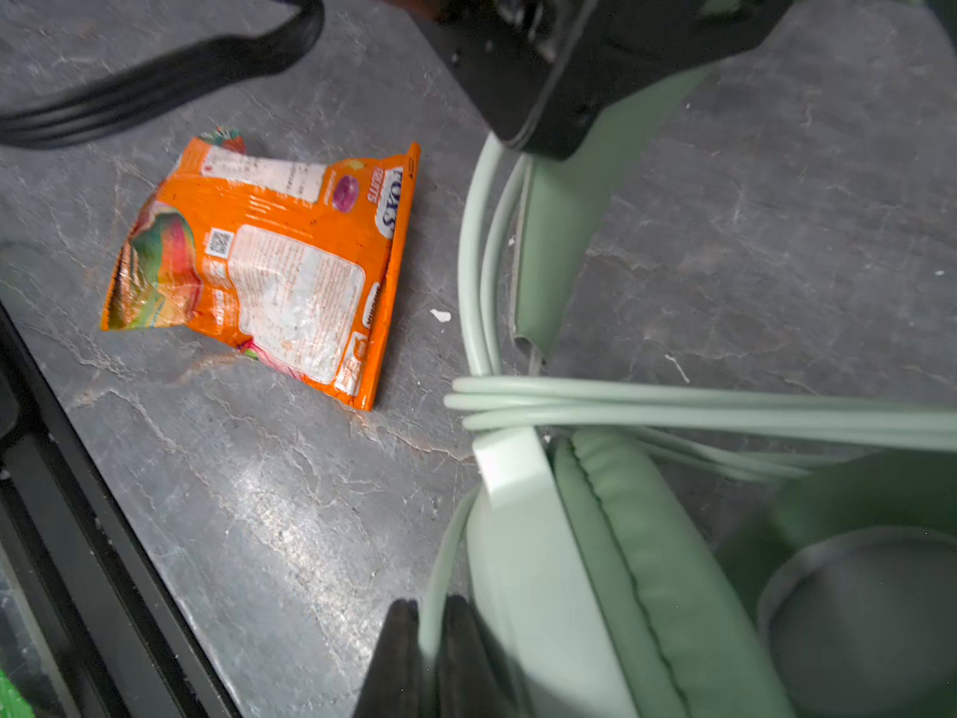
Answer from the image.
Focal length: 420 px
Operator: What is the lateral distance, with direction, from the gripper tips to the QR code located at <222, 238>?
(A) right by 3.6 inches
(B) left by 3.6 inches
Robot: B
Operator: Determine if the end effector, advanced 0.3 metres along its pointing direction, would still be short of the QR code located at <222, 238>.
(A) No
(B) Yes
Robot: A
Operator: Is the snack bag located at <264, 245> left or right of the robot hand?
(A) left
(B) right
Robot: A
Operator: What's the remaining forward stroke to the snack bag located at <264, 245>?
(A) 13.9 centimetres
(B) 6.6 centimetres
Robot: A
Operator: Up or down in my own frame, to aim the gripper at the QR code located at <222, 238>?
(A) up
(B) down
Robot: A
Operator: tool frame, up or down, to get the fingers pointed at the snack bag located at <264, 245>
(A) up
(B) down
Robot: A
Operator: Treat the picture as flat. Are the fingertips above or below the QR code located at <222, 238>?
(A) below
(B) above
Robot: A
